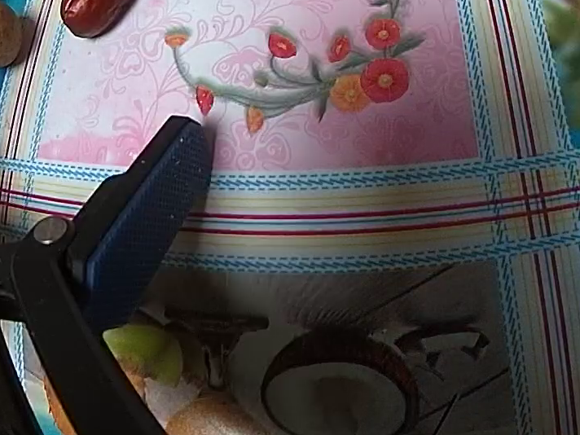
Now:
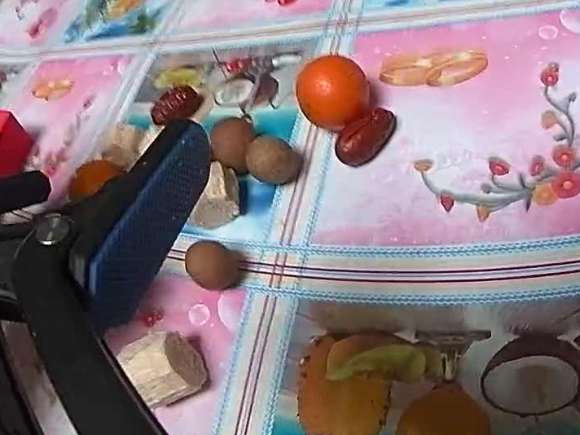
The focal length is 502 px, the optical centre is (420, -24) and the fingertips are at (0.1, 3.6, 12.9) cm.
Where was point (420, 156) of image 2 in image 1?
[175, 24]
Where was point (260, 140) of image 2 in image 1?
out of view
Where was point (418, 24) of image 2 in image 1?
out of view
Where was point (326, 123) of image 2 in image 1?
out of view
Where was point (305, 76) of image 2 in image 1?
out of view
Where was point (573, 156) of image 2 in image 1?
[397, 33]
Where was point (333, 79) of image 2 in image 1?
out of view
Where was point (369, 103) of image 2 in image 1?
out of view
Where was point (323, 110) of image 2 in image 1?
out of view
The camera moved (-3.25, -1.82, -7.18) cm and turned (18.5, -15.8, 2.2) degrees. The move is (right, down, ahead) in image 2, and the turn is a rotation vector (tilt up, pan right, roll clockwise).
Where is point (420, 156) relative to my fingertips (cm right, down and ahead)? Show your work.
Match in image 1: (175, 24)
Lens distortion: too large to triangulate
Depth ≈ 20.7 cm
Right of the camera ≈ 0.0 cm
Down from the camera ≈ 7.8 cm
From the fingertips = (right, down, depth) - fingertips = (0.0, 7.8, 20.7) - (0.1, 3.6, 12.9) = (-0.1, 4.2, 7.8) cm
Would closing now pinch that exact spot? no
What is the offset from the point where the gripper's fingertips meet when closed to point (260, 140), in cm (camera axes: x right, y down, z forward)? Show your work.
Match in image 1: out of view, so can't triangulate
Depth ≈ 20.3 cm
Right of the camera ≈ -7.0 cm
Down from the camera ≈ 7.1 cm
From the fingertips = (right, down, depth) - fingertips = (-7.0, 7.1, 20.3) - (0.1, 3.6, 12.9) = (-7.1, 3.5, 7.4) cm
Would closing now pinch that exact spot? no
